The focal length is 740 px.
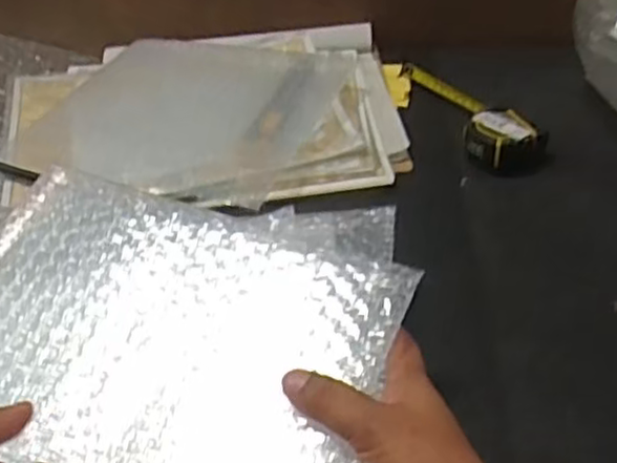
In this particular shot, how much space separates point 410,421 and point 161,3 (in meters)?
0.588

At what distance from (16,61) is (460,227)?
1.596 ft

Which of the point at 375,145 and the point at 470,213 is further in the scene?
the point at 375,145

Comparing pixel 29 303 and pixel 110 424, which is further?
pixel 29 303

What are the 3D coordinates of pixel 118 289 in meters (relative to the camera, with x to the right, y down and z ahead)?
(-0.107, 0.033, 0.418)

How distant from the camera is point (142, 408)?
37.5 centimetres

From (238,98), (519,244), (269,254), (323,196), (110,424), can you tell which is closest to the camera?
(110,424)

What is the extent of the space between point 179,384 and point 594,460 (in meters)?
0.226

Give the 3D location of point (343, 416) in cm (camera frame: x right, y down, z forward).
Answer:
(1.6, 8.4, 33.6)

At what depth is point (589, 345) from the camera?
0.457m

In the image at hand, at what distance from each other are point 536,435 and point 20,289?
0.304 m

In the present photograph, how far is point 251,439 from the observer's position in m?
0.357

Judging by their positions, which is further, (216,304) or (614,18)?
(614,18)

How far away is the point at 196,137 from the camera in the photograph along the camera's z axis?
25.73 inches

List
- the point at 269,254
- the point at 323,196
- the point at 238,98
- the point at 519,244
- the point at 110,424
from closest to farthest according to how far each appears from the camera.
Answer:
the point at 110,424, the point at 269,254, the point at 519,244, the point at 323,196, the point at 238,98

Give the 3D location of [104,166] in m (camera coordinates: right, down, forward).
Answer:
(-0.171, -0.054, 0.620)

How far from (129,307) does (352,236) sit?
13.8 centimetres

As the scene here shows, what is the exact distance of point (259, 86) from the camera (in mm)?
696

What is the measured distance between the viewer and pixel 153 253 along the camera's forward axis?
426 mm

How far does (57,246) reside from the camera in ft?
1.443

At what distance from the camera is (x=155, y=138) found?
65.2 cm

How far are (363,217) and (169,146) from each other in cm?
24.5

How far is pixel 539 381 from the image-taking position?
1.438 ft
